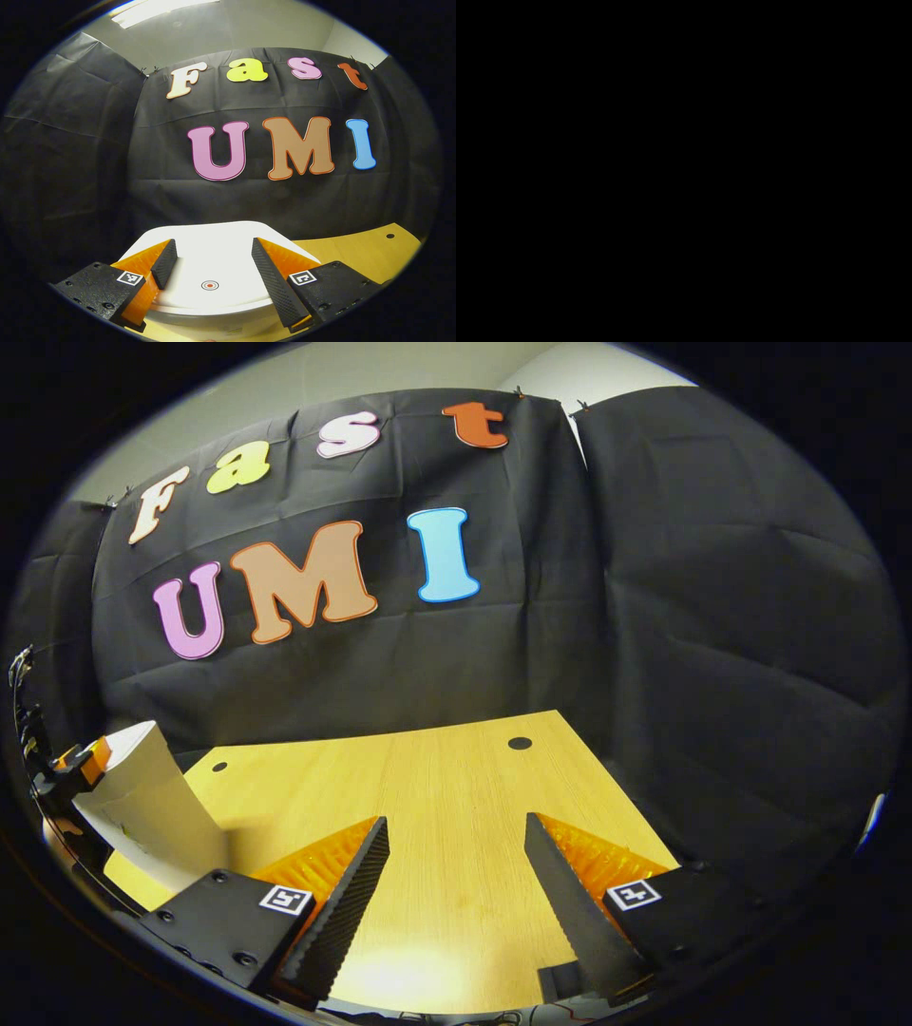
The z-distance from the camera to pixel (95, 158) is 47 centimeters.
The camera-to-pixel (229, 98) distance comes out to 66 centimeters.
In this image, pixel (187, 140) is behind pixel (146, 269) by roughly 64 centimeters.
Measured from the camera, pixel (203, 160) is 70 centimeters away.
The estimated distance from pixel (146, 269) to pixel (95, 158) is 68 centimeters.
